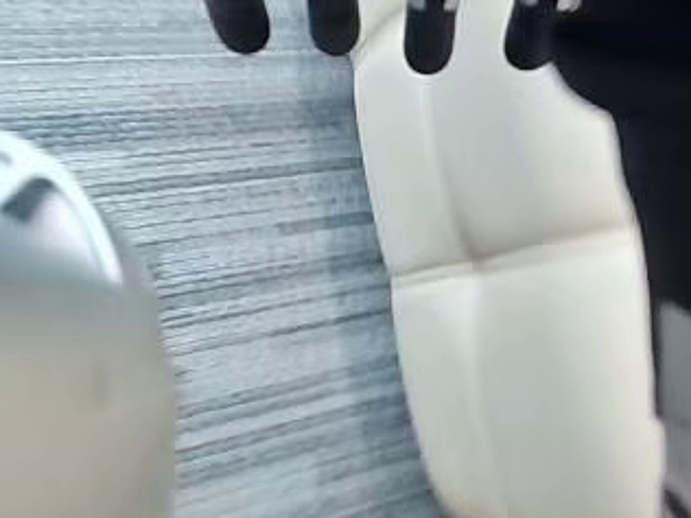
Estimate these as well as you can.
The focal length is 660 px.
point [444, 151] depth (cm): 46
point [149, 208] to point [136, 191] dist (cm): 2
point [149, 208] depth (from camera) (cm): 56
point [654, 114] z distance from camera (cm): 6
